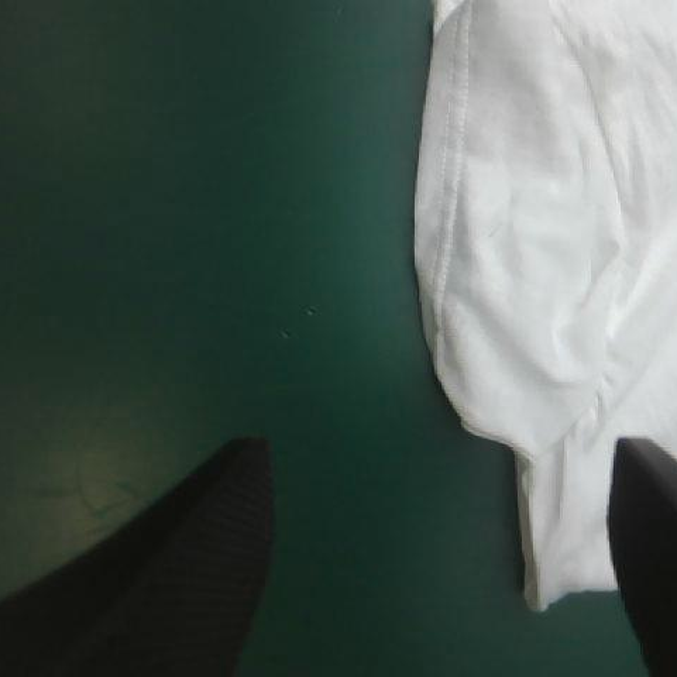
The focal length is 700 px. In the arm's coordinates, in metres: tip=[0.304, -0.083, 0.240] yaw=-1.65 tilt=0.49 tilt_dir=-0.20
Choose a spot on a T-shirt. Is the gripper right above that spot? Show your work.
T-shirt: at (657, 210)
Spot straight below the gripper: (420, 433)
Offset right in the image ≈ 0.103 m
Offset up in the image ≈ 0.089 m
Image right, in the arm's axes = (cos(yaw), sin(yaw)) = (cos(-1.65), sin(-1.65)) = (-0.079, -0.997)
Image up, in the arm's axes = (-sin(yaw), cos(yaw)) = (0.997, -0.079)
Move = offset right · image right + offset up · image up = 0.103 · (-0.079, -0.997) + 0.089 · (0.997, -0.079) = (0.081, -0.110) m
New position = tip + move = (0.304, -0.083) + (0.081, -0.110) = (0.385, -0.193) m
Distance to move = √(0.081² + (-0.110)²) = 0.137 m
Lined up (within 0.02 m)? 0.137 ≥ 0.02, so no
